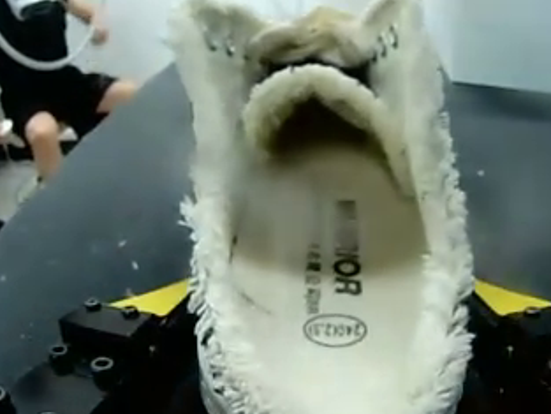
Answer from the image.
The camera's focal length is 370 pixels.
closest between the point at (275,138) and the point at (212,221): the point at (212,221)
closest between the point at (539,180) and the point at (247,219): the point at (247,219)
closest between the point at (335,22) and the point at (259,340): the point at (259,340)
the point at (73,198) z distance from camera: 205mm
